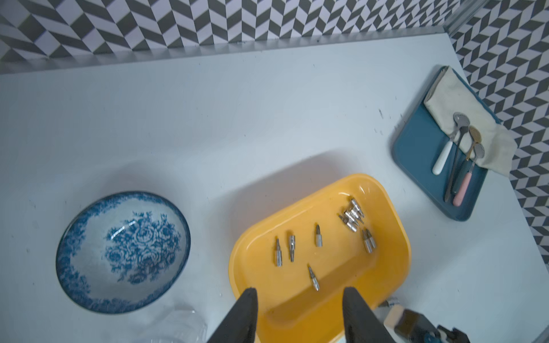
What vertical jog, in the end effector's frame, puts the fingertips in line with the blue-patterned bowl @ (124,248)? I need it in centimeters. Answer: down by 9.0
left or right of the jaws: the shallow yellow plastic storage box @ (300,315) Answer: right
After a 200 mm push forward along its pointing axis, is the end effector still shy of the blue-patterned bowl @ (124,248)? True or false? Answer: False.
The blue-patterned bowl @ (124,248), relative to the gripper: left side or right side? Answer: left
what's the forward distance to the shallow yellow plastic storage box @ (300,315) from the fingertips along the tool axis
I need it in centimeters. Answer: 10.4
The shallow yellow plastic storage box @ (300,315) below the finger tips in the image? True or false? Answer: True.
